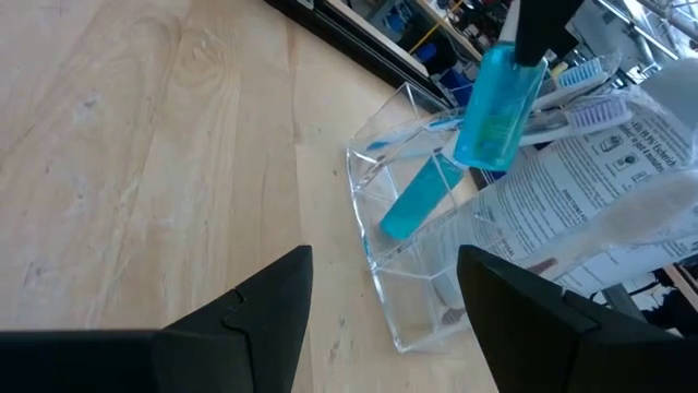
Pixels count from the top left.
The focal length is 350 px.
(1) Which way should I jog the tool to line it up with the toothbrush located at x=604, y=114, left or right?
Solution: It's right for the toothbrush located at x=604, y=114.
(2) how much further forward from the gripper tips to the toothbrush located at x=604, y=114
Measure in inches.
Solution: 4.4 inches or so.
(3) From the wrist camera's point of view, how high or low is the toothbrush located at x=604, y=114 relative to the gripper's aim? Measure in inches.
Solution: Jog 1.2 inches up.
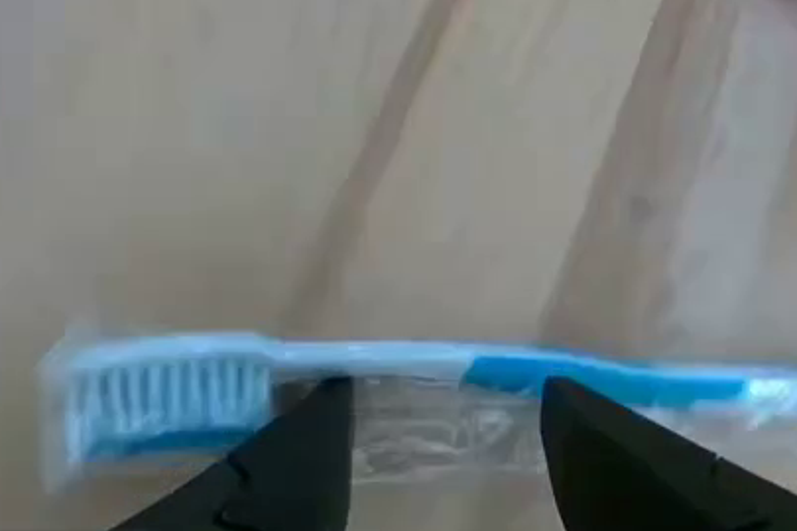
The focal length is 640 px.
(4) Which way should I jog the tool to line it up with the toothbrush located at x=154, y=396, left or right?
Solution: It's left for the toothbrush located at x=154, y=396.
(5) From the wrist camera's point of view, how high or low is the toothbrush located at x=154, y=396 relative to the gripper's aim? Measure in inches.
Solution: Jog 0.2 inches up.
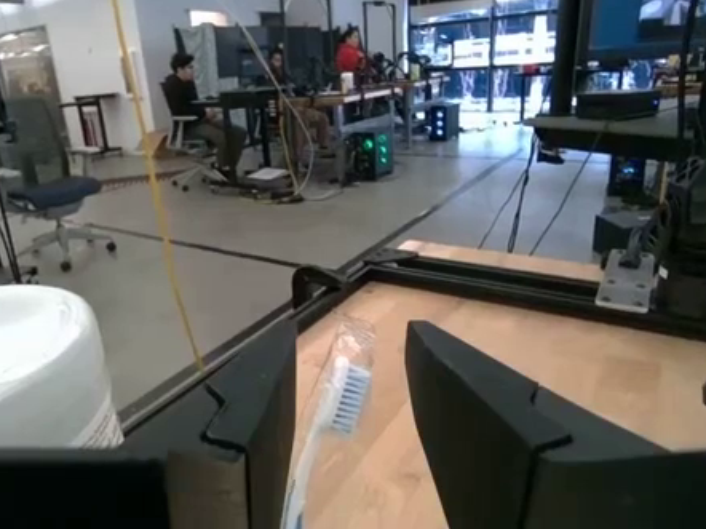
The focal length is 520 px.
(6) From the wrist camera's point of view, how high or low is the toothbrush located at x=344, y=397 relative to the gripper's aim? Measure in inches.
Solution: Jog 2.9 inches down.
